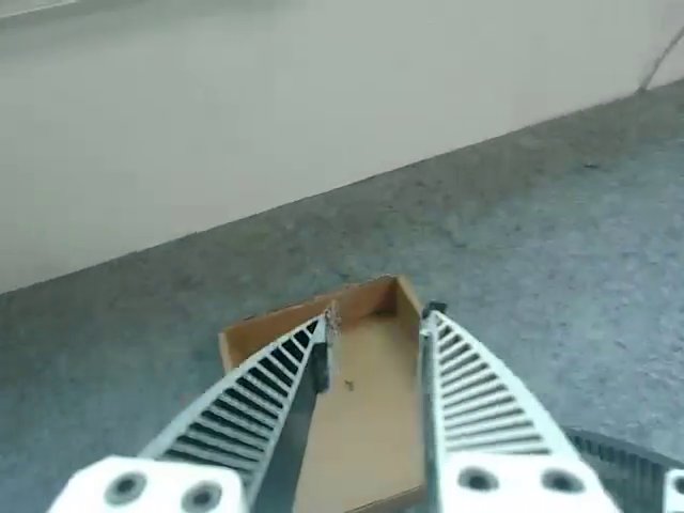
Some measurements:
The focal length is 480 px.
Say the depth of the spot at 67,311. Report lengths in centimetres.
44.8 centimetres
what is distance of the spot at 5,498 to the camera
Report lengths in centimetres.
33.6 centimetres
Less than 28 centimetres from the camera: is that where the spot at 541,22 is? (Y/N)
N
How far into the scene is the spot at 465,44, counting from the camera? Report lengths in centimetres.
49.5 centimetres
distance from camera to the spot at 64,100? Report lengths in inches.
15.1 inches
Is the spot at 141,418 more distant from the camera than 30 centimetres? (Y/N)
Y
